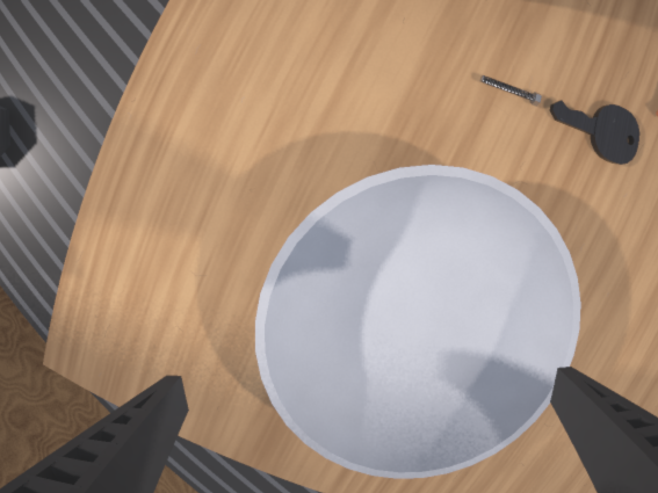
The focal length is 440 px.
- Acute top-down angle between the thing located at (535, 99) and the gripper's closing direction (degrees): 15
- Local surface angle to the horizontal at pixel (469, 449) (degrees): 69
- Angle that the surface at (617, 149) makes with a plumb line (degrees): 90
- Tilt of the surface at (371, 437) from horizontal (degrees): 50
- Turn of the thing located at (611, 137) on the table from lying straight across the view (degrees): 12
